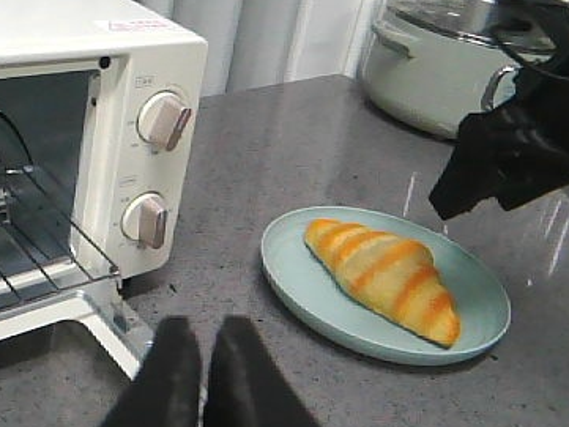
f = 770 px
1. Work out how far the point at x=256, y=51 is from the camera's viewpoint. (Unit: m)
About 1.005 m.
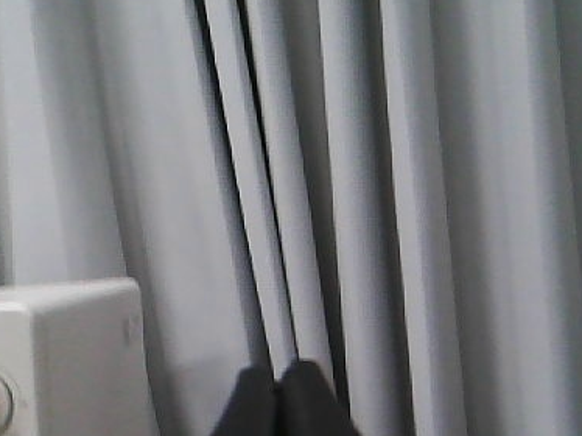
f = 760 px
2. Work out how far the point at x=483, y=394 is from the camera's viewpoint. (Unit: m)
About 0.727 m.
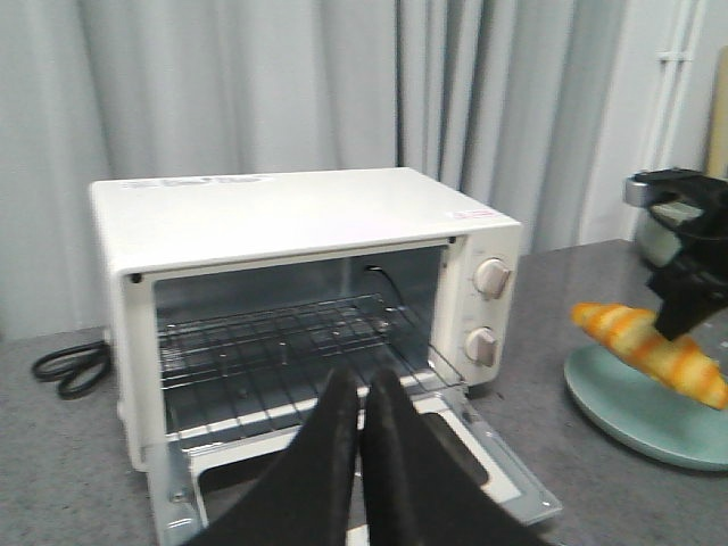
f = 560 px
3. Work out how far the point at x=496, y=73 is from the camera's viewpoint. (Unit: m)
About 0.824 m.
